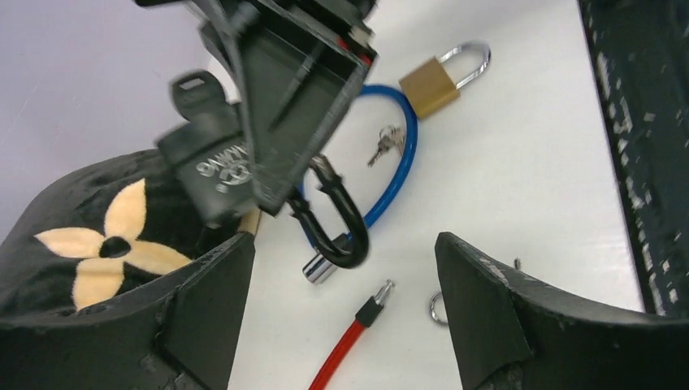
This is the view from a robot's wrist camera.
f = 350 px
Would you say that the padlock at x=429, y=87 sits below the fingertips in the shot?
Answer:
no
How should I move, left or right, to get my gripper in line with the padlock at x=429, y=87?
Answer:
right
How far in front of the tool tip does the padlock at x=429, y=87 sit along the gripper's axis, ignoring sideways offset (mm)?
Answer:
about 259 millimeters
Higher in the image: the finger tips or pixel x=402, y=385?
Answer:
the finger tips
